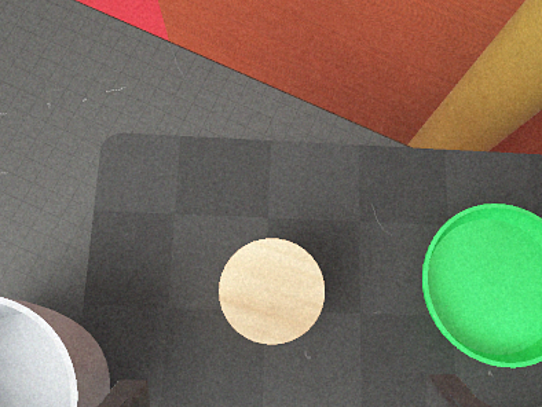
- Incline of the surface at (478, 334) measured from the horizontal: 0 deg
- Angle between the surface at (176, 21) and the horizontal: 90 deg
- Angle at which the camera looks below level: 73 deg
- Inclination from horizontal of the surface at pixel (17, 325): 0 deg
